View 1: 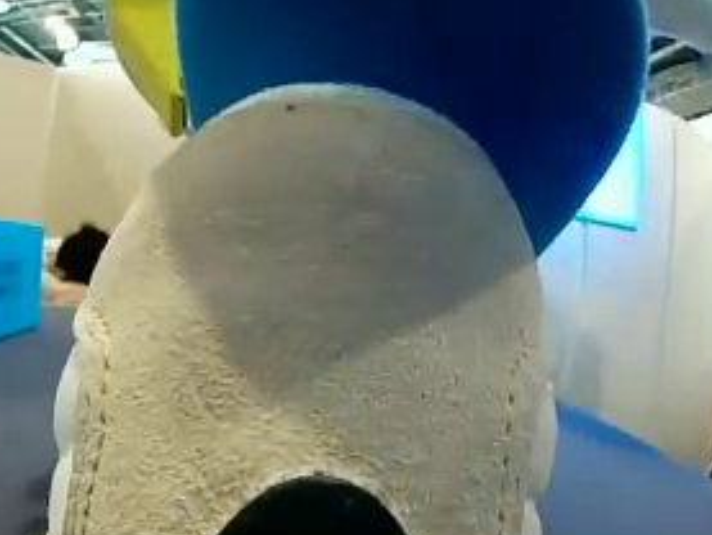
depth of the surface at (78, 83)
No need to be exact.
2.5 m
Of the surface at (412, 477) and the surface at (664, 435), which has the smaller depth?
The surface at (412, 477)
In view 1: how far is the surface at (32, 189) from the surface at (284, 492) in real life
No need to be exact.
2.9 m
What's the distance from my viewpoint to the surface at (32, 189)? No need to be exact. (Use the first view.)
2.4 m
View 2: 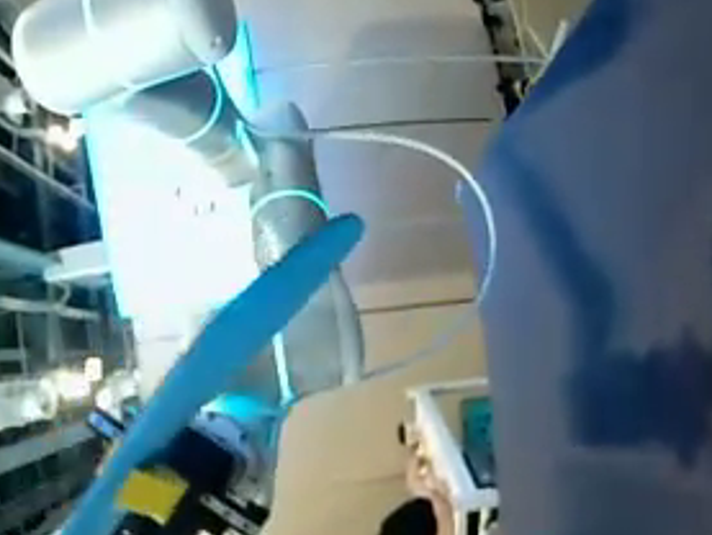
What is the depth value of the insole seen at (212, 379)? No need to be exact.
0.2 m
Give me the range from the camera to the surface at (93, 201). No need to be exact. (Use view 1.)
2.4 m
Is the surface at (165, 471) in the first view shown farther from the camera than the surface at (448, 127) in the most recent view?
Nope
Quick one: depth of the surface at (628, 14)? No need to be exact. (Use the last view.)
0.4 m
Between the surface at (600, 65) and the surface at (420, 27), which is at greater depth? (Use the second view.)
The surface at (420, 27)
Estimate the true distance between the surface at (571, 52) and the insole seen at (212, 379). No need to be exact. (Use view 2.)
0.6 m
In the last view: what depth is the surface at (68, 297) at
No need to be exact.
7.1 m
